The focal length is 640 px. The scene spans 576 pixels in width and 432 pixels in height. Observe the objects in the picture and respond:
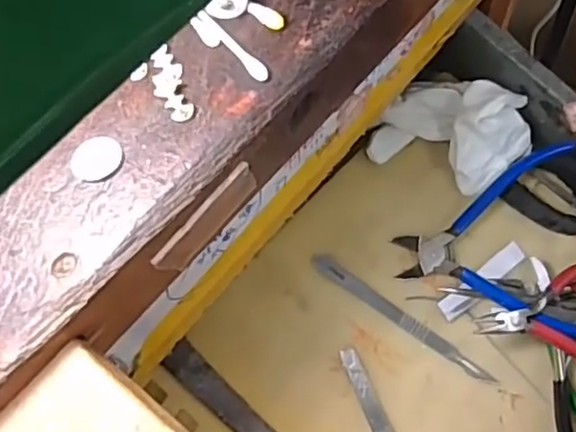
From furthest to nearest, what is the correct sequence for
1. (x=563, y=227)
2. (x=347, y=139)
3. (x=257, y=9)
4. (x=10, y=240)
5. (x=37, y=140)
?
(x=563, y=227) > (x=347, y=139) > (x=257, y=9) > (x=10, y=240) > (x=37, y=140)

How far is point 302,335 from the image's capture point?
409 millimetres

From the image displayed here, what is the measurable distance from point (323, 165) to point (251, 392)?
150mm

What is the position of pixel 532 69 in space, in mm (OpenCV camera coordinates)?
(167, -100, 413)

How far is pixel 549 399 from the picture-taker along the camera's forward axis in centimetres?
41.0

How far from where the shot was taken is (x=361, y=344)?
41.0 centimetres

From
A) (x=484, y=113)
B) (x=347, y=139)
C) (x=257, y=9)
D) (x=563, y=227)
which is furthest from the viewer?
(x=563, y=227)

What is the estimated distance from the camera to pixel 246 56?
8.64 inches

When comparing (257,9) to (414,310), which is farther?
(414,310)

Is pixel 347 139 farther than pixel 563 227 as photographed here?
No

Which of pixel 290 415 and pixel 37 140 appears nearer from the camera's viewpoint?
pixel 37 140

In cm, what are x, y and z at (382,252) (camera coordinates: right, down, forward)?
(6.3, 2.4, 42.1)

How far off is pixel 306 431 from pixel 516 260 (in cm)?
17.8

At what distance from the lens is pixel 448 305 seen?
41.1cm

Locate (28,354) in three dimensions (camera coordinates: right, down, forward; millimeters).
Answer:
(-70, 37, 194)

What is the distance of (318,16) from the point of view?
0.742 ft

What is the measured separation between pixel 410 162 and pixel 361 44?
20.5 centimetres

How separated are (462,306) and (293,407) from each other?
12.4 centimetres

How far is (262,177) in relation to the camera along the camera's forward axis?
240 mm

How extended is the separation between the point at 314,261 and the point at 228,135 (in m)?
0.212

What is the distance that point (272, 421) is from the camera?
400 mm

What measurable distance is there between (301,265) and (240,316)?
0.048 metres

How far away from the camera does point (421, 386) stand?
409mm
